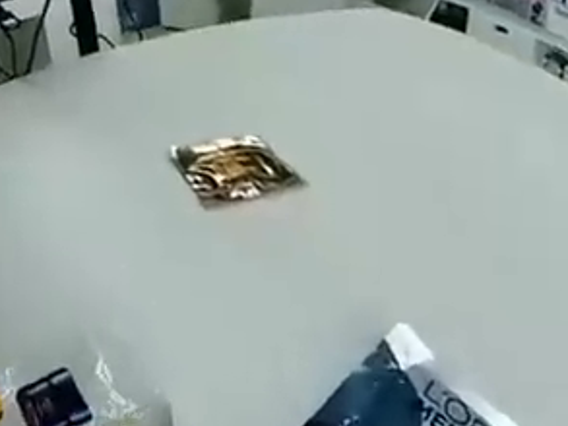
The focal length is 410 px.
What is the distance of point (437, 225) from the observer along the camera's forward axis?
22.7cm

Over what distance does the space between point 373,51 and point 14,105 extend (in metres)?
0.449

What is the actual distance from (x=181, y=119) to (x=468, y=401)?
26.5 cm

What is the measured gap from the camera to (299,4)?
255.0 cm

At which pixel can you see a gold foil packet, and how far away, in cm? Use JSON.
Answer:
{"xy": [233, 167], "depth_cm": 24.9}

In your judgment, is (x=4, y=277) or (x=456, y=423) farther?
(x=4, y=277)

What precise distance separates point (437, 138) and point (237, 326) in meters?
0.248

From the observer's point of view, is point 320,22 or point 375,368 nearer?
point 375,368

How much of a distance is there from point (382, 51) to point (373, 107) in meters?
0.237

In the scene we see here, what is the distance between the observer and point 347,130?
308 mm

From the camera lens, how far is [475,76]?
53.1 centimetres

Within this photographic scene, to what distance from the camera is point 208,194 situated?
223 millimetres

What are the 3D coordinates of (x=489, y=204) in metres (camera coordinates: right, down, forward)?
(0.143, -0.010, 0.255)

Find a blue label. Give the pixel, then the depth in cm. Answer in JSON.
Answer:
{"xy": [61, 403], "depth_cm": 11.5}

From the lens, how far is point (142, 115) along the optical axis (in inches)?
11.89

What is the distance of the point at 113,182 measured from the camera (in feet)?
0.739

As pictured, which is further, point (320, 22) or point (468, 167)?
point (320, 22)

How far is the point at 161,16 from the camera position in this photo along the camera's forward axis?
3375 mm

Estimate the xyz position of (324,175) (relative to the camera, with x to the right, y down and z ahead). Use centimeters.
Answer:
(2.6, -2.3, 25.2)

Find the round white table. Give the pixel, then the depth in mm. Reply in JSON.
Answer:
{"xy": [479, 241], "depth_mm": 222}
